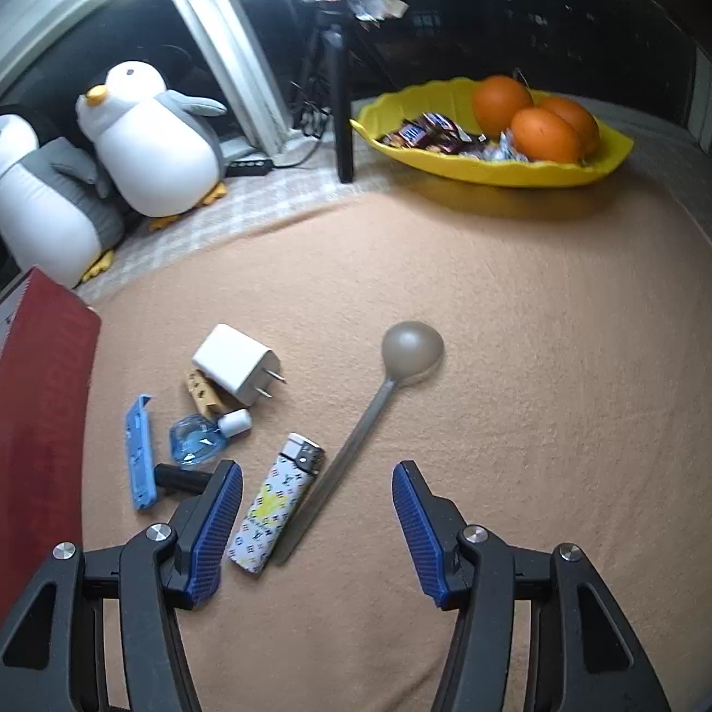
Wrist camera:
> What's farther from the viewpoint: the white plug near (x=233, y=359) or the yellow tray?
yellow tray
> Determine whether the white plug near (x=233, y=359) is wider than 8 cm. True or false?
False
> How far is the white plug near (x=233, y=359) located from the lighter near (x=297, y=465), in cm? Number only.
7.4
